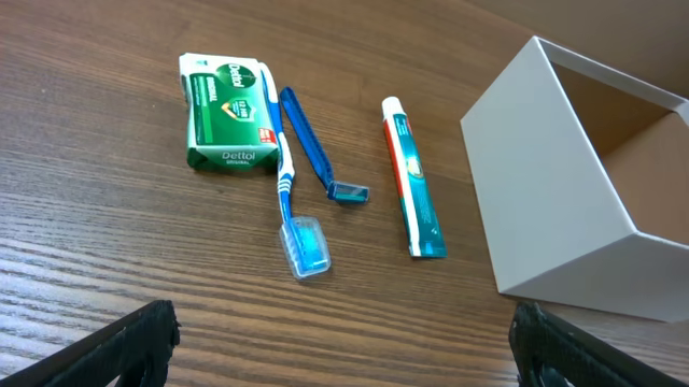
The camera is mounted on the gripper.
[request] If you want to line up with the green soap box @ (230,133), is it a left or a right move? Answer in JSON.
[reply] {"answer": "left"}
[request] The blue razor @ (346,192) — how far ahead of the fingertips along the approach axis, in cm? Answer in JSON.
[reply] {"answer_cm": 15.1}
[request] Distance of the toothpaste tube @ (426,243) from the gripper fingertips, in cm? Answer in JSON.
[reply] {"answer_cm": 16.3}
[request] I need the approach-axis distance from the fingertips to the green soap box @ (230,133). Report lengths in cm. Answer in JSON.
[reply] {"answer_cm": 14.0}
